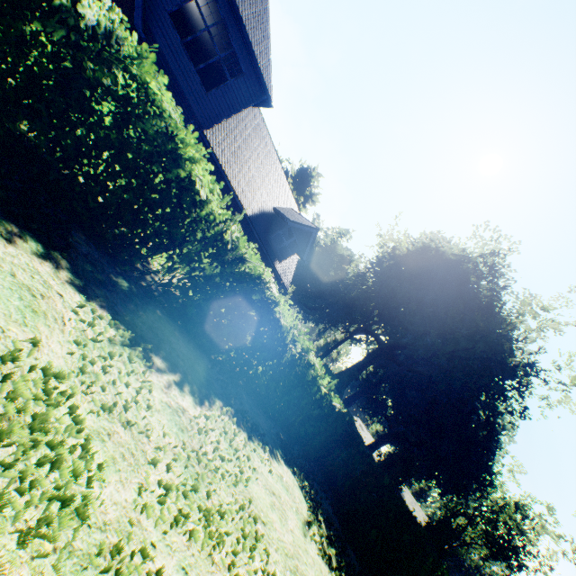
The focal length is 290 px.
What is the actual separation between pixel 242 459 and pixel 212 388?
1499 millimetres

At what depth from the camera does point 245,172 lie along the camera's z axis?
52.4 ft

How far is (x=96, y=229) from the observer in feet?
15.8

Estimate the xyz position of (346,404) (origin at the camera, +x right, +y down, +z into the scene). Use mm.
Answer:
(5878, 11622, 28719)

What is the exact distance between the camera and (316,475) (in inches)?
436

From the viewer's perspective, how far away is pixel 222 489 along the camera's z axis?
14.1 ft

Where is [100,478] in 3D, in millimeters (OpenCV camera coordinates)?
(-1689, 1713, 2592)

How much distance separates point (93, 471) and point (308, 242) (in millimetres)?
16718

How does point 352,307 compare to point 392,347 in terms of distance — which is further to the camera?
point 352,307

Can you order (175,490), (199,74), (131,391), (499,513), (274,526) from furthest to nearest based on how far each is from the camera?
(499,513) → (199,74) → (274,526) → (131,391) → (175,490)

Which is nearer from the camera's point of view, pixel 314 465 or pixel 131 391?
pixel 131 391

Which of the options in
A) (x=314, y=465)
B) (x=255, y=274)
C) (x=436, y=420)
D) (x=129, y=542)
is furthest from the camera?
(x=436, y=420)

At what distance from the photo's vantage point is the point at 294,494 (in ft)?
23.5

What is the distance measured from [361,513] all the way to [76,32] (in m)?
15.1

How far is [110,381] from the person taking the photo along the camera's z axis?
3342 millimetres

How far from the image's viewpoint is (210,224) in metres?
6.06

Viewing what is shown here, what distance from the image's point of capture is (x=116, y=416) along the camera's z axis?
325 cm

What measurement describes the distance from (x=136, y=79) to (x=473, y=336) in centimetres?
3195

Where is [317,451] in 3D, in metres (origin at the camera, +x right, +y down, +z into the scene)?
(1.25, 6.99, 12.33)

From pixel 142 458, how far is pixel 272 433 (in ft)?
19.7

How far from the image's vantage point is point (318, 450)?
12.4m

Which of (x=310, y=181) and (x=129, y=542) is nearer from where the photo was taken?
(x=129, y=542)

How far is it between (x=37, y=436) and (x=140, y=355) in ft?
6.29
